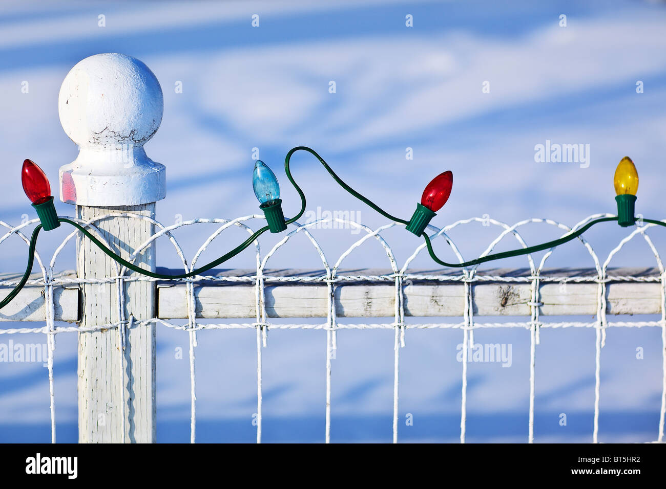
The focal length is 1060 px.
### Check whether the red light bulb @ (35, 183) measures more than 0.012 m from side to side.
yes

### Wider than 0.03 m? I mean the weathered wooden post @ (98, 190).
yes

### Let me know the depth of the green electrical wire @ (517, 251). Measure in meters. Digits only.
1.21

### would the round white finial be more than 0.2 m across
no

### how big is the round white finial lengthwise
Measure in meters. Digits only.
0.17

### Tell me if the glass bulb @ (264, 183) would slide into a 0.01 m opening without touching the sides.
no

